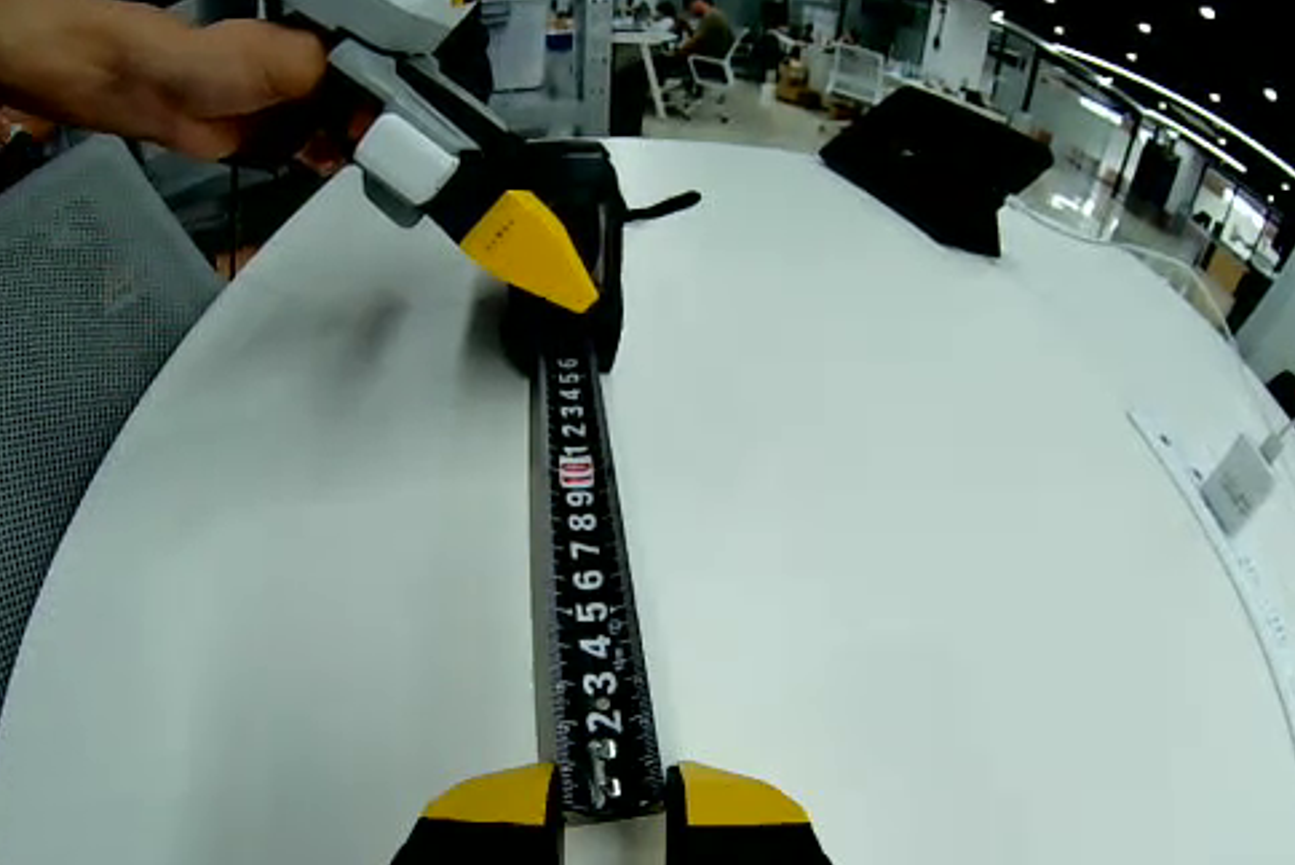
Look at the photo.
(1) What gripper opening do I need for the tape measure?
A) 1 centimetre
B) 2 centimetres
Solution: B
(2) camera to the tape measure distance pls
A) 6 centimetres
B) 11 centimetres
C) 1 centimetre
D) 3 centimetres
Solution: B
